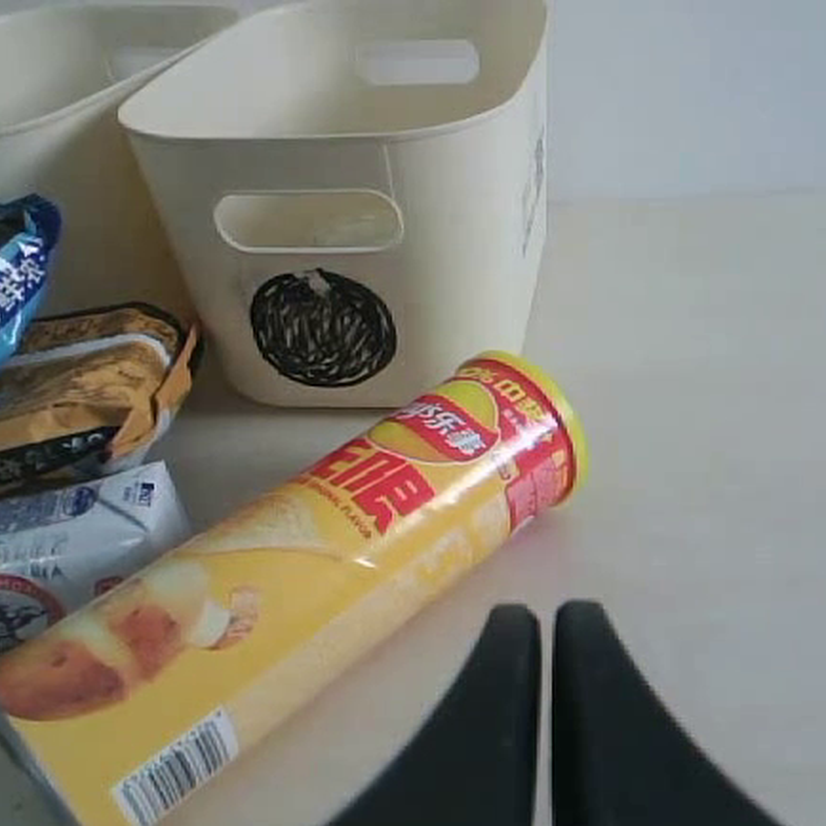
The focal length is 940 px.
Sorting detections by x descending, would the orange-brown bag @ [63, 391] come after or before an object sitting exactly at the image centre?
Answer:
after
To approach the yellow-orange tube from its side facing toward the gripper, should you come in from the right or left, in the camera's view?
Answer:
right
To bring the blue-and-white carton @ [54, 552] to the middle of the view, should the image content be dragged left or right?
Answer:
right
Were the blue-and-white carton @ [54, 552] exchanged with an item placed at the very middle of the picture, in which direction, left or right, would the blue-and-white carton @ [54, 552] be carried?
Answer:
right
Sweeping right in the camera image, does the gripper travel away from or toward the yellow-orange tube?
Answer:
away from
